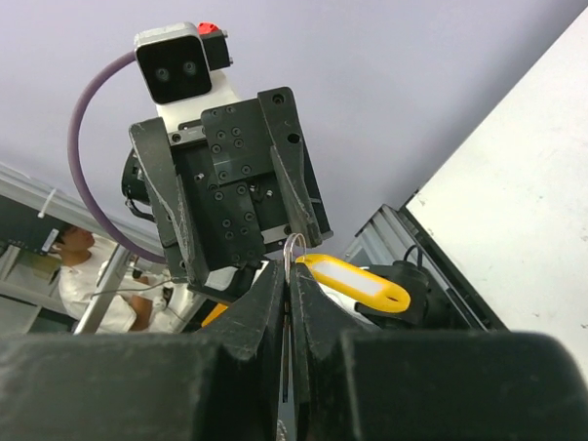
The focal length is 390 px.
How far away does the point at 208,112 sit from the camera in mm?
244

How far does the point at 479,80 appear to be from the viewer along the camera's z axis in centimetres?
69.1

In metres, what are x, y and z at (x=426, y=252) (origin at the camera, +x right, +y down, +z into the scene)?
(0.222, 0.053, 0.641)

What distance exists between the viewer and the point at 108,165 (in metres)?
0.628

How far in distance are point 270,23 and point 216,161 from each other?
422 millimetres

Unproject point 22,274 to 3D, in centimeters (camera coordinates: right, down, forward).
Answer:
(-183.9, 36.7, 257.7)

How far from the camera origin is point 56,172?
0.620 metres

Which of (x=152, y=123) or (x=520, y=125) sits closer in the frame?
(x=152, y=123)

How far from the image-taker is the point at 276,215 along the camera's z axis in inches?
9.88

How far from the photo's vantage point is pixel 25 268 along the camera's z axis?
2591 millimetres

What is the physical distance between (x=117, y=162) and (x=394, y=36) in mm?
497

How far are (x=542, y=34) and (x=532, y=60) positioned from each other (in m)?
0.043

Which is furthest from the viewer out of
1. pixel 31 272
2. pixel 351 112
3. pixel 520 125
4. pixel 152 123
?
pixel 31 272

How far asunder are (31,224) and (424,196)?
0.768m

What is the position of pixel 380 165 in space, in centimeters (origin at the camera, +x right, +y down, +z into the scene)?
(16.8, -10.7, 74.5)

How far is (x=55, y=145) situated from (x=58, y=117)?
47mm

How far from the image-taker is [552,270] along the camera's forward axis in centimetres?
46.0

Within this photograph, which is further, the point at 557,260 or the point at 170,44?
the point at 557,260

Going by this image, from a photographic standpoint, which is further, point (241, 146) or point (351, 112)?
point (351, 112)

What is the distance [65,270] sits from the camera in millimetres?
1552

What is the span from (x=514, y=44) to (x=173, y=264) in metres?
0.717

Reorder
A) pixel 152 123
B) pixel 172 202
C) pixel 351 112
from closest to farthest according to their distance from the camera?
pixel 172 202 → pixel 152 123 → pixel 351 112

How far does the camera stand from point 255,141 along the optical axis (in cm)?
24.6
